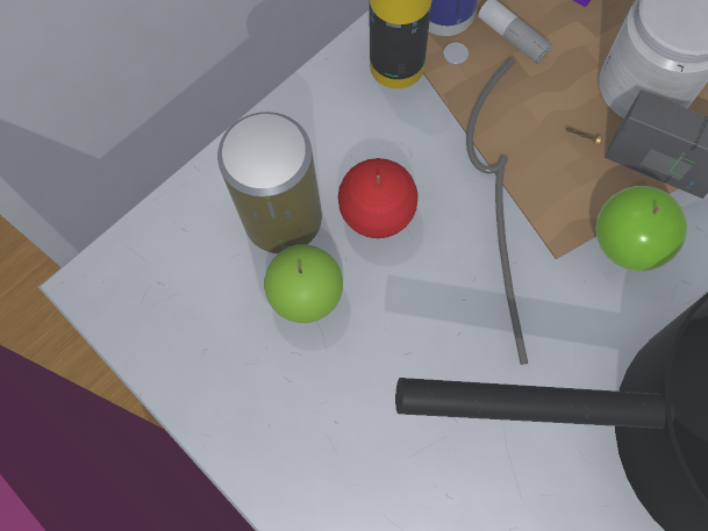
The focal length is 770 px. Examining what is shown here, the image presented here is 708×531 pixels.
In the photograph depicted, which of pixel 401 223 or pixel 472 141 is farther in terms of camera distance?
pixel 472 141

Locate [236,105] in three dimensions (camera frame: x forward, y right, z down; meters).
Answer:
(1.332, -0.203, -0.277)

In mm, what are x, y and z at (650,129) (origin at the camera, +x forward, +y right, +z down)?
(596, 229, -105)

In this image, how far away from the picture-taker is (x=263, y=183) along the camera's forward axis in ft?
1.727

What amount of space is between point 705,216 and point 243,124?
1.272 feet

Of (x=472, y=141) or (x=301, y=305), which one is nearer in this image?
(x=301, y=305)

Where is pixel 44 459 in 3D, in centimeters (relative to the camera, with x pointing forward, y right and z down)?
(50.8, -20.3, 12.8)

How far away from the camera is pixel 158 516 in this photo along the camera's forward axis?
665 millimetres

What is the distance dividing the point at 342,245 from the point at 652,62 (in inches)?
11.06

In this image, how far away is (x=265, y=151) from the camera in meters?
0.534

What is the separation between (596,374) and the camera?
0.600 metres

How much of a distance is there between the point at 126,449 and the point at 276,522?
28.2 cm

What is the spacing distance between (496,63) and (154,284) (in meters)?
0.358

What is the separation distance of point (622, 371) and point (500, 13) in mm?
328

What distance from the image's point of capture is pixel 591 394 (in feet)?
1.554

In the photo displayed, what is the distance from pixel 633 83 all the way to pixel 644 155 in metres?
0.059

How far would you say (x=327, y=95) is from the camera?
68.9 cm

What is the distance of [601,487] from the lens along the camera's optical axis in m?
0.572

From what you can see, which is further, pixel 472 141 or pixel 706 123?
pixel 472 141

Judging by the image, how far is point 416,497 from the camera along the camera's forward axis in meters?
0.573

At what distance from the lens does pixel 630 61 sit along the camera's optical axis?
23.97 inches
